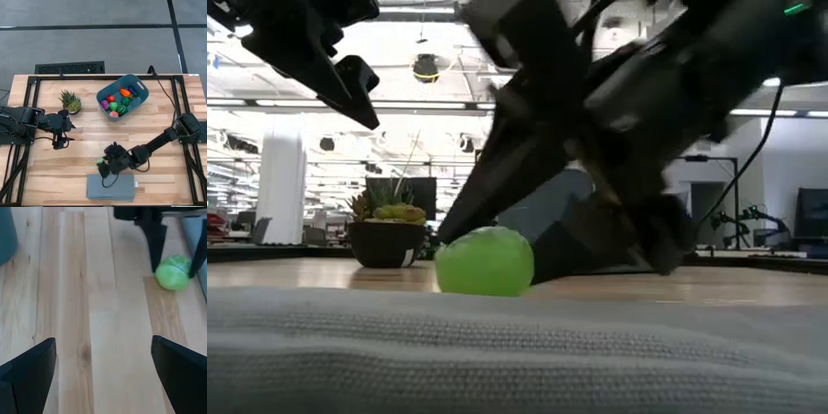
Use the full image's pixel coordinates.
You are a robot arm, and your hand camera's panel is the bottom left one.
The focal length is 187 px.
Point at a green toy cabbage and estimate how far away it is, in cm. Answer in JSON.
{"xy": [173, 272], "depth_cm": 26.2}
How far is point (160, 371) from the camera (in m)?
0.096
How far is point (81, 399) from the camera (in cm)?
23.0
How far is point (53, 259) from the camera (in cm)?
30.8
